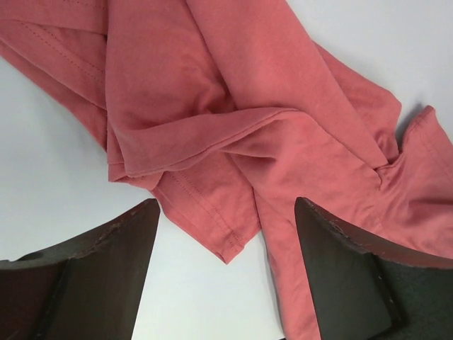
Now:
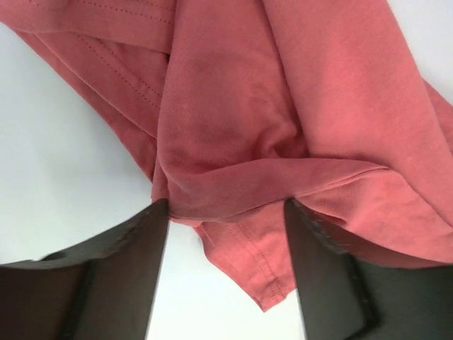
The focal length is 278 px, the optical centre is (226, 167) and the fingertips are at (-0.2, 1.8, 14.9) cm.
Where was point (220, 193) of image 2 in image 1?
[166, 143]
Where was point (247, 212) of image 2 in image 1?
[193, 157]
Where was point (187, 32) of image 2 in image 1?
[120, 13]
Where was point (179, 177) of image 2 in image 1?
[129, 134]
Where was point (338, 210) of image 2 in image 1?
[268, 151]
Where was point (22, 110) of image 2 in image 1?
out of view
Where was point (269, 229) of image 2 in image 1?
[217, 184]
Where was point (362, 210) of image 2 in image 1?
[287, 150]
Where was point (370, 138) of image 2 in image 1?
[283, 91]
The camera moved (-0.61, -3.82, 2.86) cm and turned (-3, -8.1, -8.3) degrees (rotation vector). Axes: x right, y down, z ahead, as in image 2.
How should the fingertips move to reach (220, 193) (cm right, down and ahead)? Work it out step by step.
Match in image 1: (166, 143)
Lens distortion: small
Without the rotation = (166, 143) rotated by (3, 8.1, 8.3) degrees = (211, 123)
Parallax in y = 123 - 193 = -70 px
Pixels from centre = 123 - 167 = -44 px
Depth = (focal length * move down - pixels from centre * move ahead) / parallax = (278 * (-3.82) - (-44) * 2.86) / (-70) = (-1061.96 - (-125.84)) / (-70) = -936.12 / (-70) = 13.4 cm
Right of the camera = (x - centre x) * depth / focal length = (220 - 226) * 13.4 / 278 = -0.3 cm
Down from the camera = (y - centre y) * depth / focal length = (193 - 167) * 13.4 / 278 = 1.3 cm
Offset = (right, down, depth) - fingertips = (-0.3, 1.3, 13.4) - (-0.2, 1.8, 14.9) = (-0.1, -0.5, -1.5) cm
Between the fingers? maybe
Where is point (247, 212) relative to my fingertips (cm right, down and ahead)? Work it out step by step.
Match in image 1: (193, 157)
Lens distortion: small
Without the rotation = (193, 157) rotated by (3, 8.1, 8.3) degrees = (235, 141)
Parallax in y = 141 - 212 = -71 px
Pixels from centre = 141 - 167 = -26 px
Depth = (focal length * move down - pixels from centre * move ahead) / parallax = (278 * (-3.82) - (-26) * 2.86) / (-71) = (-1061.96 - (-74.36)) / (-71) = -987.6 / (-71) = 13.9 cm
Right of the camera = (x - centre x) * depth / focal length = (247 - 226) * 13.9 / 278 = 1.1 cm
Down from the camera = (y - centre y) * depth / focal length = (212 - 167) * 13.9 / 278 = 2.2 cm
Offset = (right, down, depth) - fingertips = (1.1, 2.2, 13.9) - (-0.2, 1.8, 14.9) = (1.3, 0.4, -1.0) cm
Between the fingers? yes
